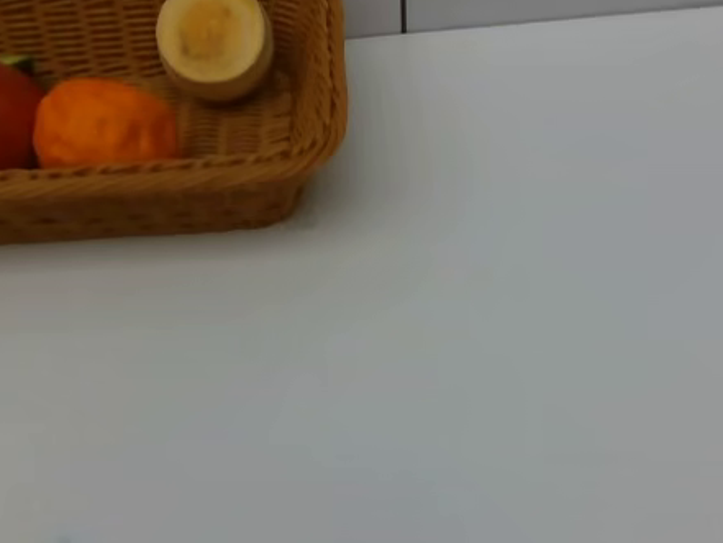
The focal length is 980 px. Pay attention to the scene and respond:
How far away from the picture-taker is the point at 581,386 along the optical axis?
0.45 m

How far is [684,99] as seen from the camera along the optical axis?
0.59m

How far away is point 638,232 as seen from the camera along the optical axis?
51.8 centimetres

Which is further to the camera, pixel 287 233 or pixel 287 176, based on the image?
pixel 287 233

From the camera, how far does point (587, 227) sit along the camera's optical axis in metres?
0.52

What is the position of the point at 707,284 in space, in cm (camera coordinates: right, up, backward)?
(16.8, -0.7, -48.9)

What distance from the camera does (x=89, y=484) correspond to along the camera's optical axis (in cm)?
42.8

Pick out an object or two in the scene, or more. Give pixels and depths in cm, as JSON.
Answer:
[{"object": "tan basket", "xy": [89, 200], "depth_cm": 49.0}]

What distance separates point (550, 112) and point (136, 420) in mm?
304

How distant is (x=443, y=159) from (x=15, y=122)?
0.23 m

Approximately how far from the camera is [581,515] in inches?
15.91

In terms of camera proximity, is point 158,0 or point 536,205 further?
point 158,0

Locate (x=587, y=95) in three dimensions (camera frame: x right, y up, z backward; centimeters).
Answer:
(13.4, 10.4, -60.2)

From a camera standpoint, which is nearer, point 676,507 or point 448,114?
point 676,507

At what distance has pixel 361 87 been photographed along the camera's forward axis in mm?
624

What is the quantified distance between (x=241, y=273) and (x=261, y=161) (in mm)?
68

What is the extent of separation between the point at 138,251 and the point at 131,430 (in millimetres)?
118

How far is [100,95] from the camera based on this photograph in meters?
0.50
